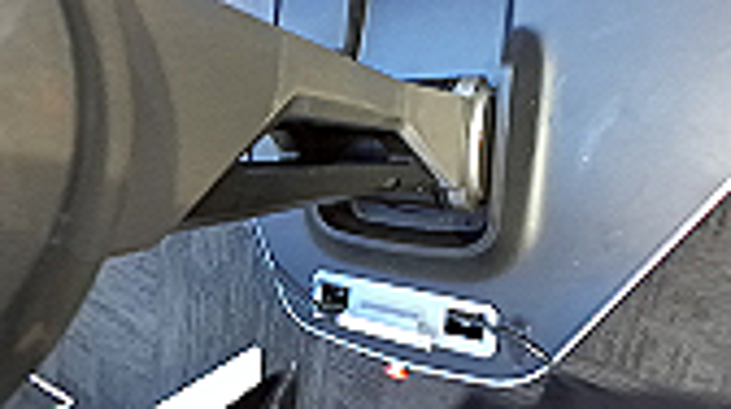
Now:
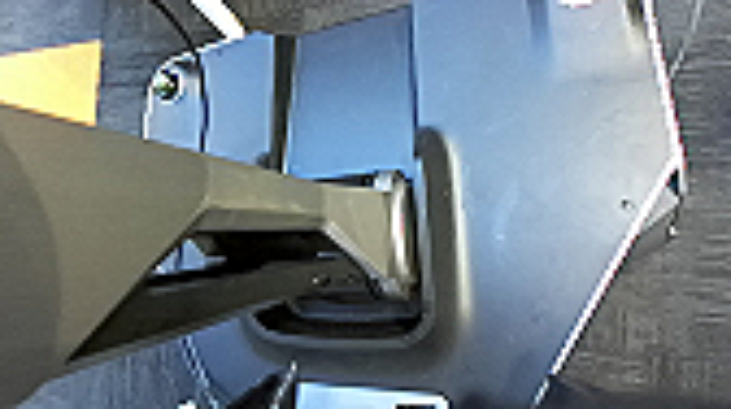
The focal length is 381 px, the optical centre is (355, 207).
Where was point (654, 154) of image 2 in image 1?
out of view
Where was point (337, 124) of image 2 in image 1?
[418, 20]
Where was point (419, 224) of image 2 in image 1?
[497, 136]
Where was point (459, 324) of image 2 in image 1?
[522, 242]
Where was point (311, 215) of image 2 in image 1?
[389, 114]
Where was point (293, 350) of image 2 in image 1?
[353, 247]
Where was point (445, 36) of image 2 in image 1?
out of view
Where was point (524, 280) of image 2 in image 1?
[603, 206]
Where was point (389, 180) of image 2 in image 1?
[472, 86]
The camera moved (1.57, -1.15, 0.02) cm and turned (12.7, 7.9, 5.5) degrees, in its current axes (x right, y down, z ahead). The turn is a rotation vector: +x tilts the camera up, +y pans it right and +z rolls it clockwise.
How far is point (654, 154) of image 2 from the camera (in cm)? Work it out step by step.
Same point in image 1: out of view, so can't triangulate
Estimated depth ~ 34.5 cm
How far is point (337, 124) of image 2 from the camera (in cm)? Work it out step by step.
Same point in image 1: (418, 20)
Lens distortion: small
Corrected for the turn = (418, 20) rotated by (-12.7, -7.9, -5.5) degrees = (349, 115)
Shift in x = 349 - 337 = 12 px
Pixels from centre = 349 - 355 = -6 px
Depth = (focal length * move right - pixels from centre * move ahead) / shift = (381 * 1.57 - (-6) * 0.02) / 12 = (598.17 - (-0.12)) / 12 = 598.29 / 12 = 49.9 cm
